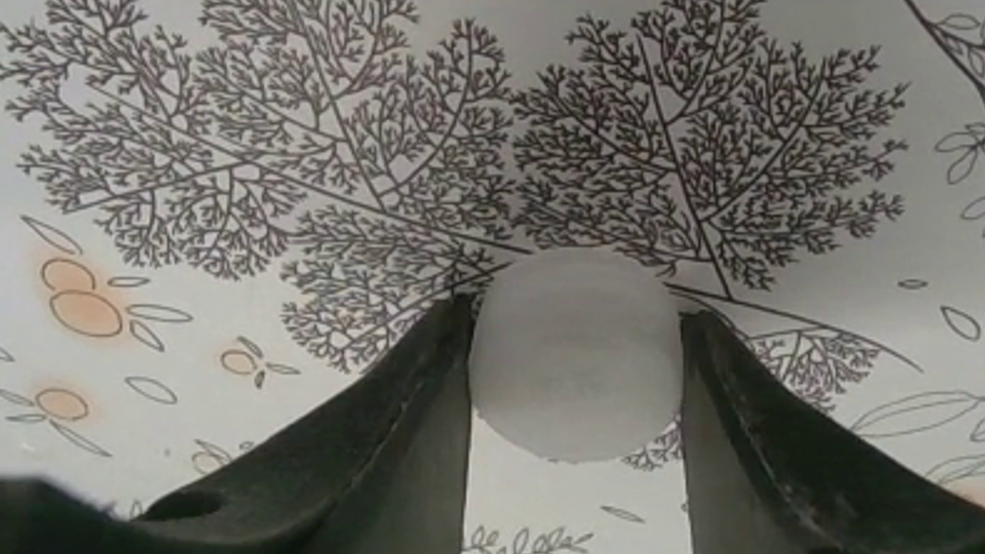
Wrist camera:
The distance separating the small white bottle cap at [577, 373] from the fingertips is 1 centimeter.
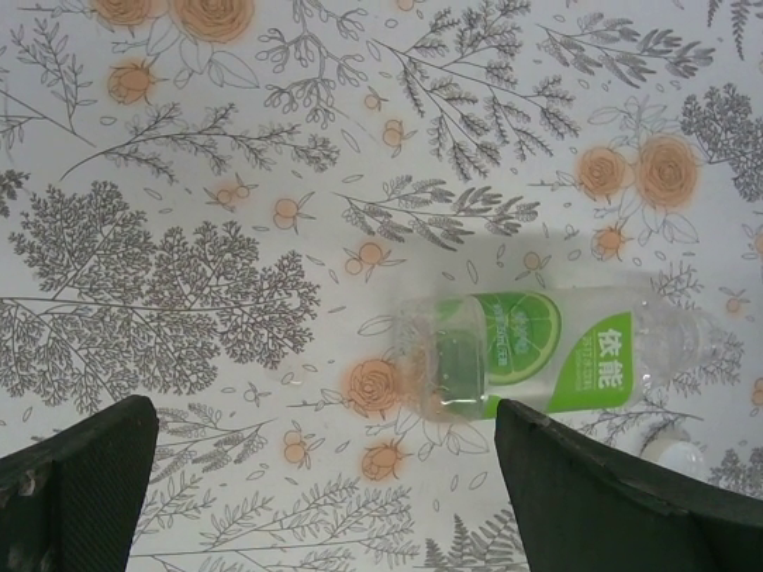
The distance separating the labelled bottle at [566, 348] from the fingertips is 14 centimeters.
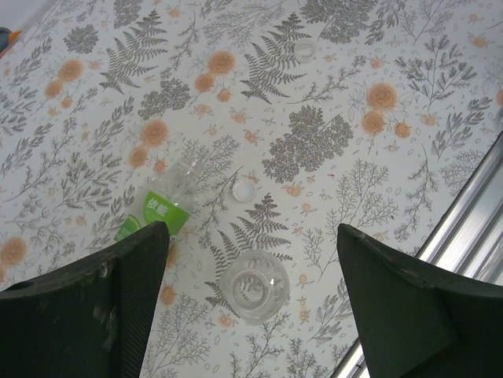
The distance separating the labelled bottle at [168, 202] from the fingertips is 24 centimeters.
